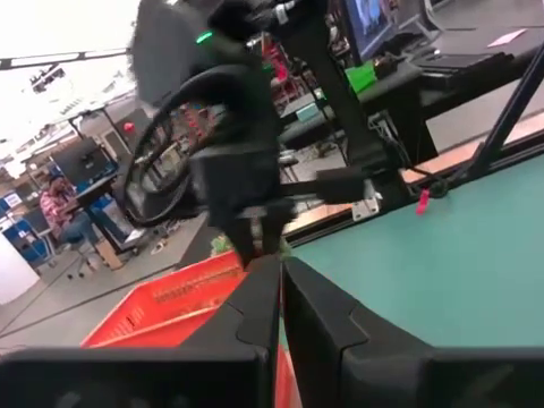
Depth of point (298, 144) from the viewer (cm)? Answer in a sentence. Measured from the camera, point (298, 144) is 110.1 centimetres away.
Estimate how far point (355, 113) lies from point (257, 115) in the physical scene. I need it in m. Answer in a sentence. The 3D distance between point (257, 115) and point (355, 113) comes to 0.360 metres.
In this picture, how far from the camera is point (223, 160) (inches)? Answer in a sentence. The distance between the lens and point (223, 160) is 10.2 inches.
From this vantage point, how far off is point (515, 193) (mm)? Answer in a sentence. The distance from the camera to point (515, 193) is 582 millimetres.
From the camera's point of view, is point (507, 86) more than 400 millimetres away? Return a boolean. True
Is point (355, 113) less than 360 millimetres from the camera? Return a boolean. False
